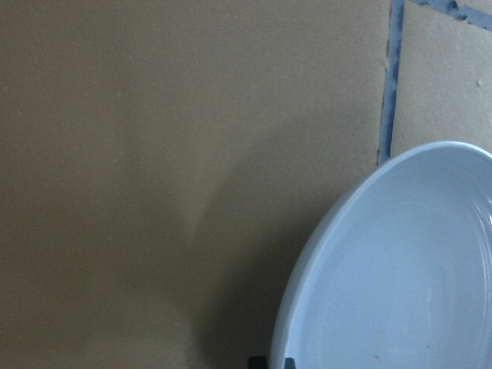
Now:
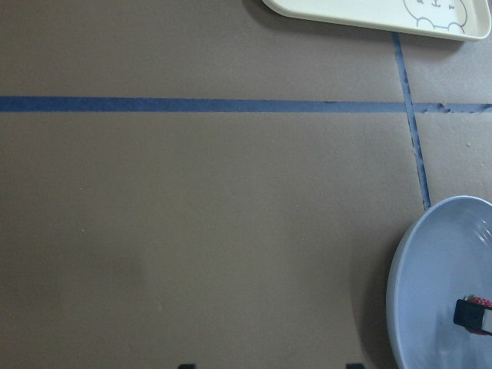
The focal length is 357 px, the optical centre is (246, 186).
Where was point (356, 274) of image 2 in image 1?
[219, 242]
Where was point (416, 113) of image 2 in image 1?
[408, 2]
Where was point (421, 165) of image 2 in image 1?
[392, 92]
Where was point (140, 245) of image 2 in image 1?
out of view
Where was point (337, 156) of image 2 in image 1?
[234, 26]
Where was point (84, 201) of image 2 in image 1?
out of view
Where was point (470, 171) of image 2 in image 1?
[468, 125]
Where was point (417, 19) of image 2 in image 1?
out of view
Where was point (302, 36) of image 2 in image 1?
out of view
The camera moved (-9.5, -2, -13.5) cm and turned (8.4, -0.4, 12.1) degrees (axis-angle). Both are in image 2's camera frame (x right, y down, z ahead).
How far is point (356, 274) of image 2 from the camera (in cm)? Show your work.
In image 1: (219, 242)
Lens distortion: small
With the camera's turn undone = (219, 242) rotated by (-8.4, 0.4, -12.1) degrees = (239, 301)
Parallax in x = 239 - 356 = -117 px
Pixels from centre = 239 - 246 = -7 px
Depth = (focal length * move right - pixels from centre * move ahead) / parallax = (357 * (-9.5) - (-7) * (-13.5)) / (-117) = (-3391.5 - 94.5) / (-117) = -3486 / (-117) = 29.8 cm
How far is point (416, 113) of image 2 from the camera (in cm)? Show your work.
In image 1: (408, 2)
Lens distortion: small
With the camera's turn undone = (408, 2) rotated by (-8.4, 0.4, -12.1) degrees = (366, 36)
Parallax in y = 36 - 113 = -77 px
Pixels from centre = 36 - 186 = -150 px
Depth = (focal length * move down - pixels from centre * move ahead) / parallax = (357 * (-2) - (-150) * (-13.5)) / (-77) = (-714 - 2025) / (-77) = -2739 / (-77) = 35.6 cm
